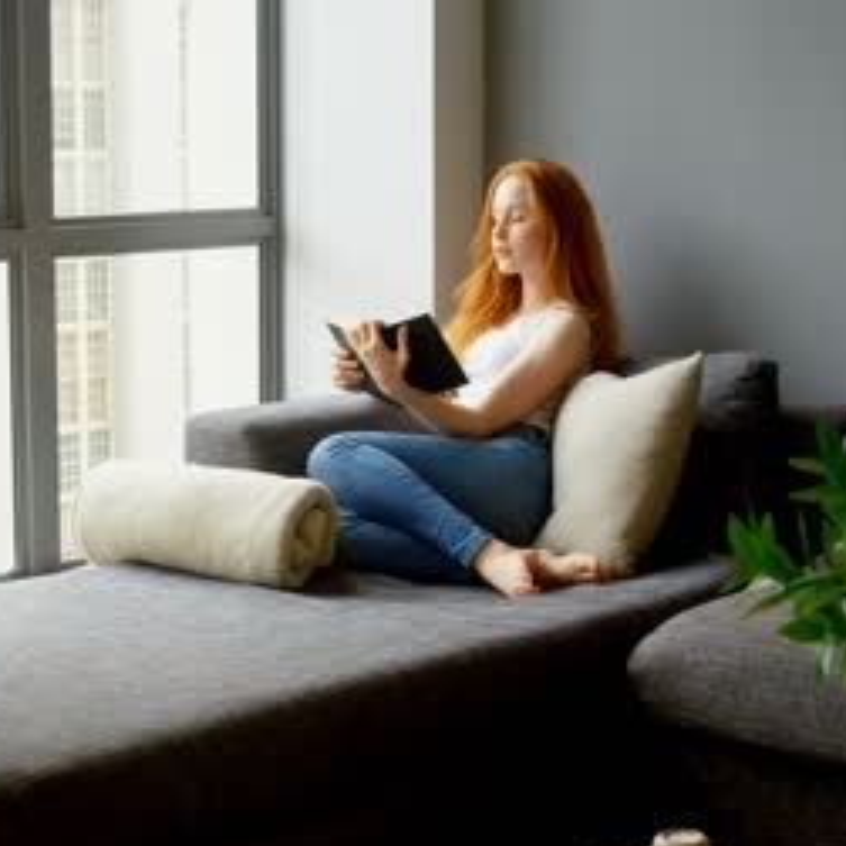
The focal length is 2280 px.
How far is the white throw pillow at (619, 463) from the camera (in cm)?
398.0
